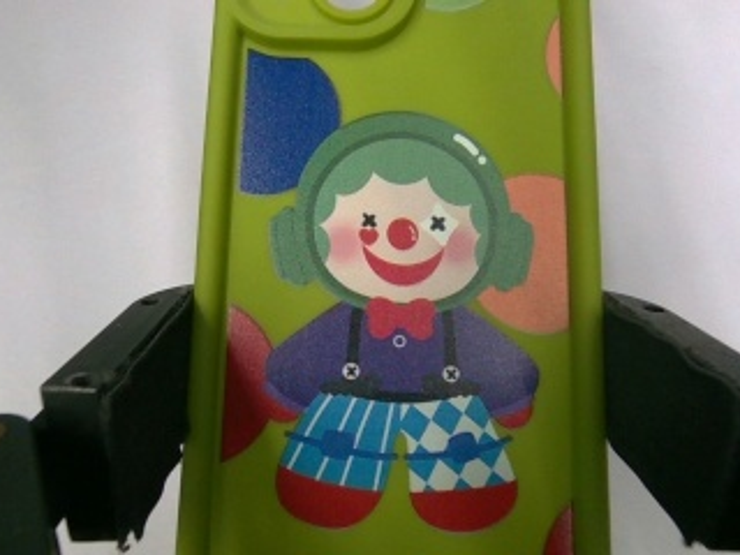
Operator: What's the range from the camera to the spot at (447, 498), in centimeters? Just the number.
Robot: 7.7
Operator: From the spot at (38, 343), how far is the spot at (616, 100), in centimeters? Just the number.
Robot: 21.5
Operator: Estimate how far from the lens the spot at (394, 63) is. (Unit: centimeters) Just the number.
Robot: 8.8
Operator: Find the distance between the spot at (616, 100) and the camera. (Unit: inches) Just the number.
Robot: 7.3
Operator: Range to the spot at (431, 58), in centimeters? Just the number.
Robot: 8.8
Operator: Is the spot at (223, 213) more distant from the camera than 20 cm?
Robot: no
